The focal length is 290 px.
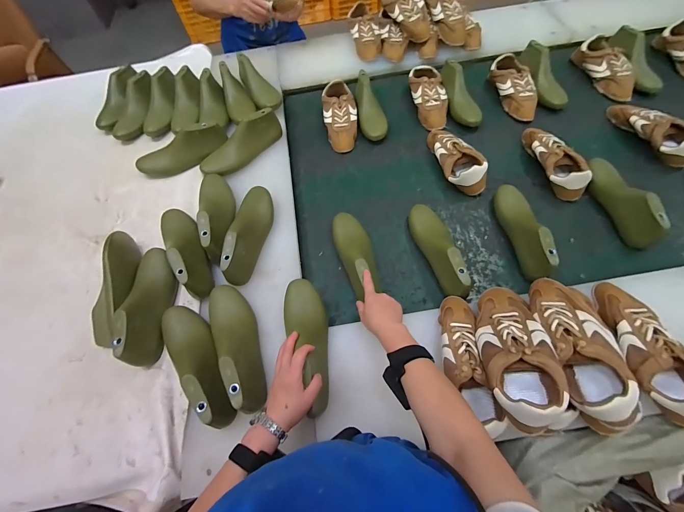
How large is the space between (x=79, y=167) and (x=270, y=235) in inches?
23.23

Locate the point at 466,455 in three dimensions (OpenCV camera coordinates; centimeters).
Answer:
(13.1, 21.1, 31.0)

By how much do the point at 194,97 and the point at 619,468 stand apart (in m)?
1.326

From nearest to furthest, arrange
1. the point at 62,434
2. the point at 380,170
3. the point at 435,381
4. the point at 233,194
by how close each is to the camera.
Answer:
the point at 435,381 → the point at 62,434 → the point at 233,194 → the point at 380,170

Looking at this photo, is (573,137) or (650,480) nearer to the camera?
(650,480)

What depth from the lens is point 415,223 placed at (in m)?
0.722

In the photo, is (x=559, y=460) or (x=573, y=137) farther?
(x=573, y=137)

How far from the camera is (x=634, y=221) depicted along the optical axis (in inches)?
26.53

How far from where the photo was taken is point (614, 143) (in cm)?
84.5

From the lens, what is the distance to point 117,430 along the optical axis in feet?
1.786

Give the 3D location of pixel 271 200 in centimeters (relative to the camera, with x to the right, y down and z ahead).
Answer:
(-18.3, -14.3, 76.0)

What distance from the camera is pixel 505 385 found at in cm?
48.3

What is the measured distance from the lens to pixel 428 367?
0.409 meters

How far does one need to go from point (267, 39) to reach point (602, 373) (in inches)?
60.82

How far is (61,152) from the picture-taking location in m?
0.821

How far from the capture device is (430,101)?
0.889 meters

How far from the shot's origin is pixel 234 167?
815mm

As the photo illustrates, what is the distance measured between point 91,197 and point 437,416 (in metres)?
0.983

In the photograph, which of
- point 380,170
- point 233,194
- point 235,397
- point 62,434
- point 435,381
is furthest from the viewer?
point 380,170

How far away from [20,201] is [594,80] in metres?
1.741

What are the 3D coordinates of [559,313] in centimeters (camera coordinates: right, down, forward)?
(37.3, 9.8, 50.2)

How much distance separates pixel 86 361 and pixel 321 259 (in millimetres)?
544

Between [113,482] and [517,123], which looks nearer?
[113,482]
